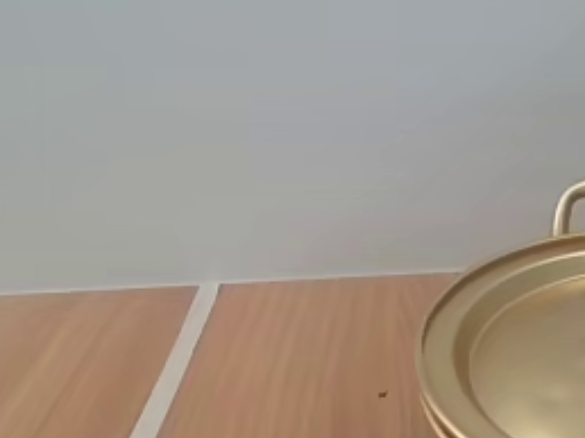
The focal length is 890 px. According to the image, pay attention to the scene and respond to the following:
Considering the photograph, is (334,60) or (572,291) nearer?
(572,291)

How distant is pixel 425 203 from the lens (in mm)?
476

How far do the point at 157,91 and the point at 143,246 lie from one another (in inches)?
3.57

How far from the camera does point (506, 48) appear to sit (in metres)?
0.435

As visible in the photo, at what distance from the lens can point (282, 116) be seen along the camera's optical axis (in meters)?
0.468

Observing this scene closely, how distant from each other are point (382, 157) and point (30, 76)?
0.604 ft

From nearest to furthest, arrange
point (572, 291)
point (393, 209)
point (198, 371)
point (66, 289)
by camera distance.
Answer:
point (572, 291) → point (198, 371) → point (393, 209) → point (66, 289)

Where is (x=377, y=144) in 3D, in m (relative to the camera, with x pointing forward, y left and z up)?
(0.467, -0.045, 0.039)

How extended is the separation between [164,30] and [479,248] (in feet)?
0.650

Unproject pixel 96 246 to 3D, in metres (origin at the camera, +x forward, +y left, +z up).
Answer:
(0.519, 0.109, -0.017)

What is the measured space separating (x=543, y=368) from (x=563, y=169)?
0.697ft

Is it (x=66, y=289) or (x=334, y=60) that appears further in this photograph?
(x=66, y=289)

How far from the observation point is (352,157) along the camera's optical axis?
47.2cm

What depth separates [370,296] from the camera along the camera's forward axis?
1.563ft

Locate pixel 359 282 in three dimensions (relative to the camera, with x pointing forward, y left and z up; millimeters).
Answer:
(493, -38, -36)

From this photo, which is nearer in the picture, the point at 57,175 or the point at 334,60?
the point at 334,60

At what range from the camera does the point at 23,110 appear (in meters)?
0.490

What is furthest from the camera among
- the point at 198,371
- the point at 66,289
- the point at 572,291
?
the point at 66,289

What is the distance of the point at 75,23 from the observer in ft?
1.529

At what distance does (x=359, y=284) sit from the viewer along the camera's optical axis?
1.608ft

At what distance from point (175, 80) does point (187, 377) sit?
0.498 ft

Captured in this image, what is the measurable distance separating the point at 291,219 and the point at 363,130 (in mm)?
66

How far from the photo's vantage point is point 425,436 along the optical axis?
35.6 centimetres
